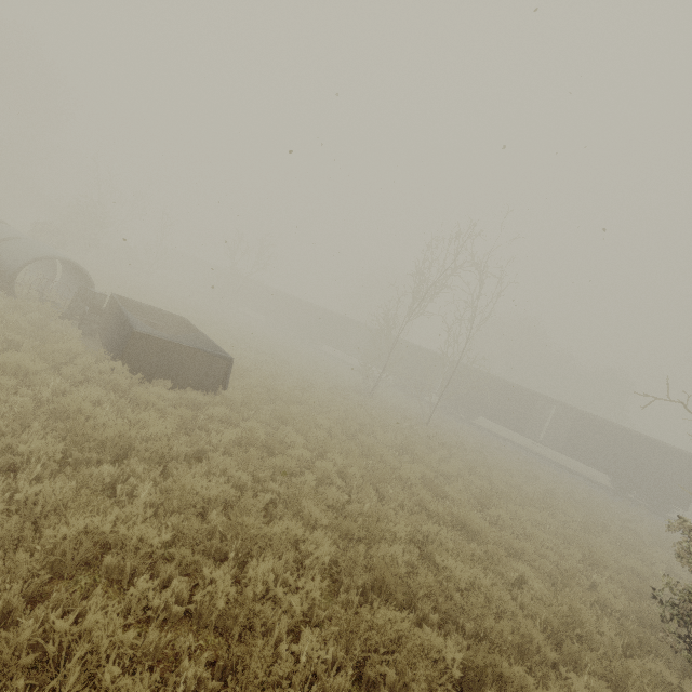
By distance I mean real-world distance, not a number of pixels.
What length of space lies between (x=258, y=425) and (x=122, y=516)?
14.8 feet

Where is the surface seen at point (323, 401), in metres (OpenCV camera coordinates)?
(-1.02, 2.56, 15.89)

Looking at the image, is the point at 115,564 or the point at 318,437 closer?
the point at 115,564

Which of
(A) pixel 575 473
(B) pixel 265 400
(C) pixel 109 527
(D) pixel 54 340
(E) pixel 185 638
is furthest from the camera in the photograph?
(A) pixel 575 473

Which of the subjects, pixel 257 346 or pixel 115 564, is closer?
pixel 115 564

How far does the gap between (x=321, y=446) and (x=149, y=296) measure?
20208 mm

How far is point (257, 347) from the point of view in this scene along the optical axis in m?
24.0

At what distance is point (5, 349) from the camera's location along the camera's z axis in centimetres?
830

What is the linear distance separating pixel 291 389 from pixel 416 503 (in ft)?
23.6

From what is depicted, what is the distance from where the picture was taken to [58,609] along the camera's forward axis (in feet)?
9.96

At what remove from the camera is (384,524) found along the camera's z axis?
21.9ft

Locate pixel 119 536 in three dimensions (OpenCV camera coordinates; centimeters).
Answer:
(-254, 214, 388)

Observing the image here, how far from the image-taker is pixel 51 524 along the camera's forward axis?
373 cm

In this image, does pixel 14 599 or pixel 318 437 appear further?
pixel 318 437

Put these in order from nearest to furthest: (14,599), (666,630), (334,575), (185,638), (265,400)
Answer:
(14,599) → (185,638) → (334,575) → (666,630) → (265,400)

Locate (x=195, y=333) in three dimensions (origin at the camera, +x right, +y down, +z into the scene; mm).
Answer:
(-5609, -462, 12867)

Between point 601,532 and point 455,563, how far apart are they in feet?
36.9

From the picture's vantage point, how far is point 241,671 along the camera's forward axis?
3195 mm
